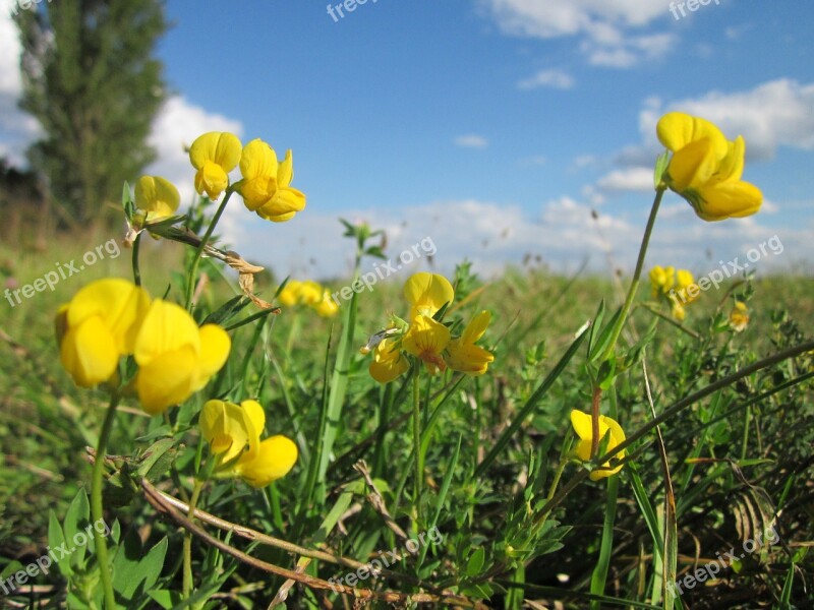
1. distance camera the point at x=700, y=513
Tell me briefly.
Maybe 0.216 m.
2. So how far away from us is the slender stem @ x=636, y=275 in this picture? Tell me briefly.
Somewhere near 0.150 m.
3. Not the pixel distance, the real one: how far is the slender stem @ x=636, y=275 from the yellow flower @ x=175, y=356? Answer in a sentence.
It comes to 0.082 m.
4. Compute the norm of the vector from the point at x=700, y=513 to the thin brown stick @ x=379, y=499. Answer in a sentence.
My estimate is 0.086 m.
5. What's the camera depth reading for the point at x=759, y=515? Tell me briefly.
0.197 m from the camera.
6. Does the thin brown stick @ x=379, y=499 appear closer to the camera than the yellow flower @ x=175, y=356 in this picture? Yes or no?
no
